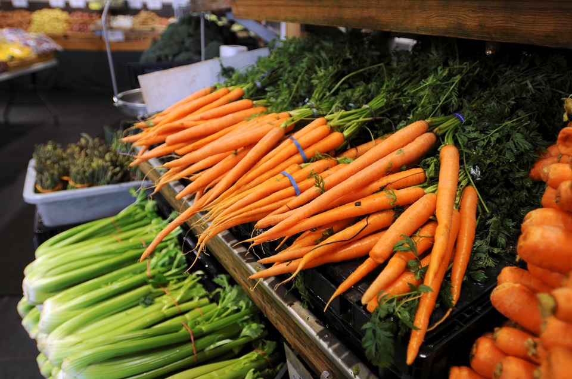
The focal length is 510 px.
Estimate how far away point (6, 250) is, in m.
1.74
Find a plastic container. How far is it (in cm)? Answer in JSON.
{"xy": [77, 201], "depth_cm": 143.8}
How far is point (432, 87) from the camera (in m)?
1.00
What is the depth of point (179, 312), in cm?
111.6
